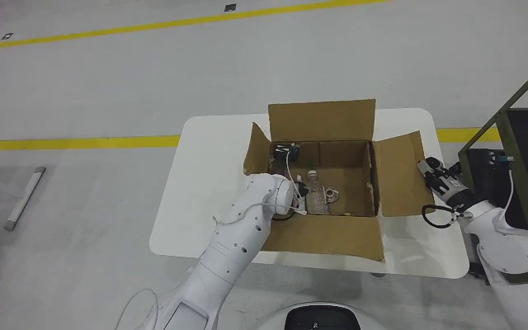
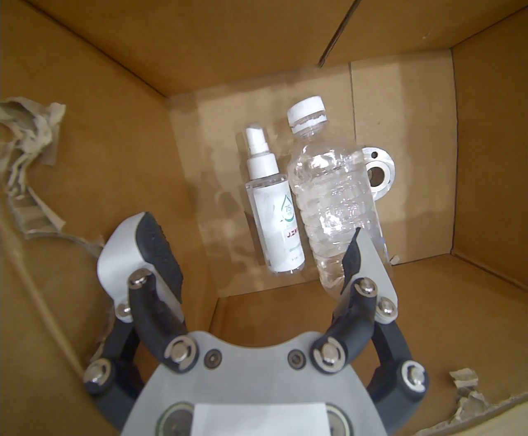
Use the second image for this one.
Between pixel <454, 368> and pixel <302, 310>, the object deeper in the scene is pixel <302, 310>.
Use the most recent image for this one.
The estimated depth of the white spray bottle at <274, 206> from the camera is 169 millimetres.
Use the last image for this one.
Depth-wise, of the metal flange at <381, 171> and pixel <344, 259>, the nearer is pixel <344, 259>.
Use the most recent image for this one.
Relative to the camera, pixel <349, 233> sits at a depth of 166 millimetres.
